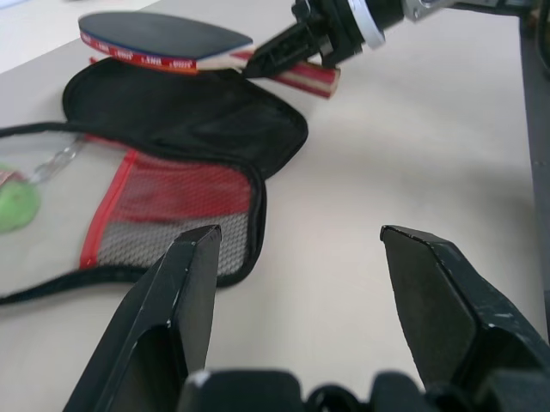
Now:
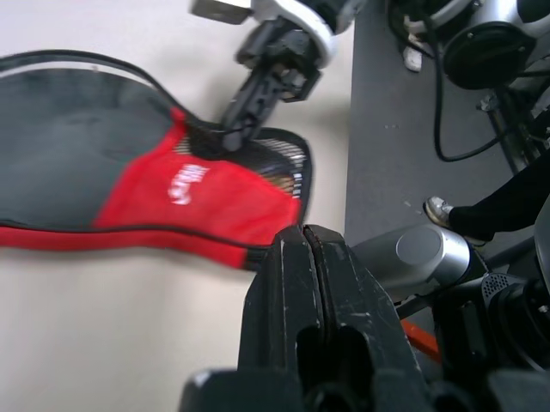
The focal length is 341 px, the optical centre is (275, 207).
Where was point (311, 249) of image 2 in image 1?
on the gripper
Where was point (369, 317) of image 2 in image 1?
on the gripper
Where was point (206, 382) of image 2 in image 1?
on the gripper
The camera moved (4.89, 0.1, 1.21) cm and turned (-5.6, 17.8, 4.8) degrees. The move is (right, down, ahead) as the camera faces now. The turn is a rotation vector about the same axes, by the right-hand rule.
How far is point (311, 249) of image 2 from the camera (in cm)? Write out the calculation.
Same point in image 1: it moves with the camera, so can't triangulate
Estimated depth ≈ 7.7 cm
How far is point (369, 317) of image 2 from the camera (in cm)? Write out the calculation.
Same point in image 1: it moves with the camera, so can't triangulate
Estimated depth ≈ 6.1 cm
